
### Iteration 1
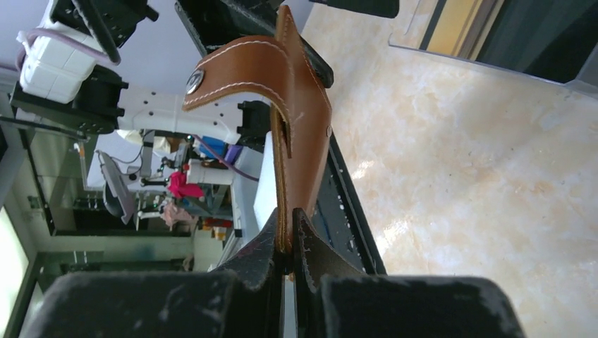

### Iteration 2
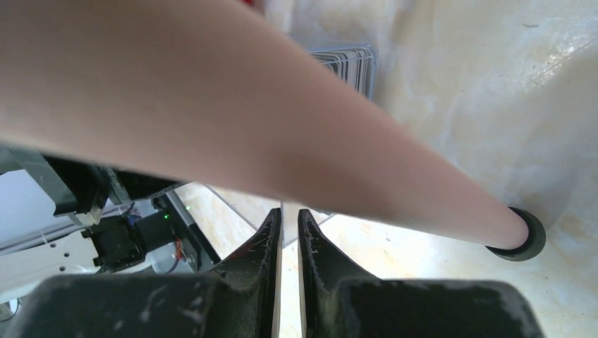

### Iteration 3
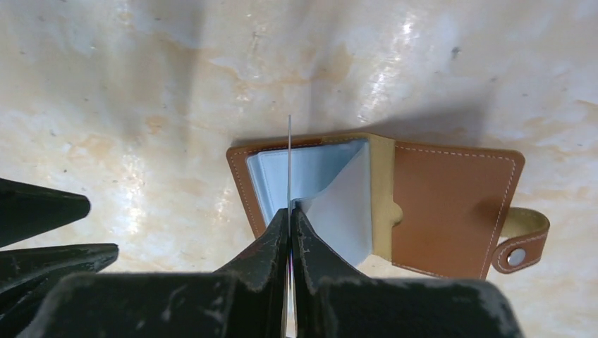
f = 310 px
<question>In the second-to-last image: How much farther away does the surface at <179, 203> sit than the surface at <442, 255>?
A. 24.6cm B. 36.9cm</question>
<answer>B. 36.9cm</answer>
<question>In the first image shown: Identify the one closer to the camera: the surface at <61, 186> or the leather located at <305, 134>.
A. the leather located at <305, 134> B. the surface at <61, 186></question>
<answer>A. the leather located at <305, 134></answer>
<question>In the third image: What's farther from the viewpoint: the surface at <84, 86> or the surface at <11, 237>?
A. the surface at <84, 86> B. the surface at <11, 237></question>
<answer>A. the surface at <84, 86></answer>
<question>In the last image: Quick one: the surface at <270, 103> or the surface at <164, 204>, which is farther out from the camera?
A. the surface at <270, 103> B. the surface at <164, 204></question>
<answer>B. the surface at <164, 204></answer>
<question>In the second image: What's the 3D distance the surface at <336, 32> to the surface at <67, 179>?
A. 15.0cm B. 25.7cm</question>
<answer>A. 15.0cm</answer>
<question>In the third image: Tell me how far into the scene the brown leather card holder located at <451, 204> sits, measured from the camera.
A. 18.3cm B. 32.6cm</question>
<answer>A. 18.3cm</answer>
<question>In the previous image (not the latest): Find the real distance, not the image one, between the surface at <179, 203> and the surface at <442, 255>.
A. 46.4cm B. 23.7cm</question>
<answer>A. 46.4cm</answer>
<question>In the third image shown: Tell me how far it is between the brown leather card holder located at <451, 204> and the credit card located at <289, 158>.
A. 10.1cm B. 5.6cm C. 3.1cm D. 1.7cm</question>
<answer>A. 10.1cm</answer>
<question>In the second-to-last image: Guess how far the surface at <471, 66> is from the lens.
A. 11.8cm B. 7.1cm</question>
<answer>A. 11.8cm</answer>
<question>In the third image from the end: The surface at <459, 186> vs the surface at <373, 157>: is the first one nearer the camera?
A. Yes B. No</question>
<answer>A. Yes</answer>
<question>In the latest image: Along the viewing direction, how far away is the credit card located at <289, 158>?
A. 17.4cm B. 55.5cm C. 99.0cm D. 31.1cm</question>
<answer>A. 17.4cm</answer>
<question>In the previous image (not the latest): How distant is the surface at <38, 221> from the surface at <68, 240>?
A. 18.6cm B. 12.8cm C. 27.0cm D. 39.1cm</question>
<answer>D. 39.1cm</answer>
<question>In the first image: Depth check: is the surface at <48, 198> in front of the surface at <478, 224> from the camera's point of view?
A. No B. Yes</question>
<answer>A. No</answer>
